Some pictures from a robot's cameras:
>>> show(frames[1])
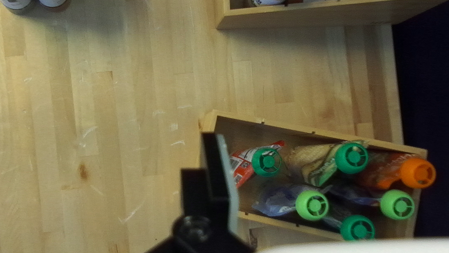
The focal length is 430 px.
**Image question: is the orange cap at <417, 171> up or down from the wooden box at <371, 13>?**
Down

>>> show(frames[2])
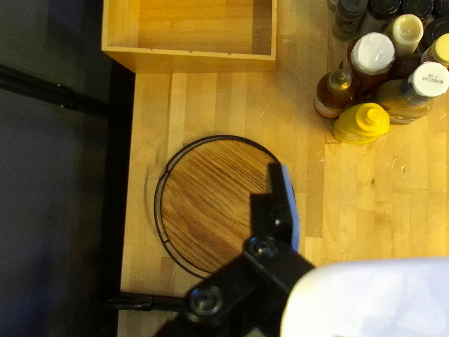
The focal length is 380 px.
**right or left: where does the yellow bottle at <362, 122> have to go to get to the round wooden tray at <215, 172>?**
Left

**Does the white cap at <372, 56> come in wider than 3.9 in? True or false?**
False

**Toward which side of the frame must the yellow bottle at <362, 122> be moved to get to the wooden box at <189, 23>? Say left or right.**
Left

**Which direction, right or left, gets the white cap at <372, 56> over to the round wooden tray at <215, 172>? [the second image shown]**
Left

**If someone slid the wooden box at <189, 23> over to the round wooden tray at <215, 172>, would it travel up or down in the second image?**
Down

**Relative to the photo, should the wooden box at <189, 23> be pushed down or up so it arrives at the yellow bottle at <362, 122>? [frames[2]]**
Down

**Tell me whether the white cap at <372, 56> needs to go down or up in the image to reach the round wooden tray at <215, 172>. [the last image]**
Down

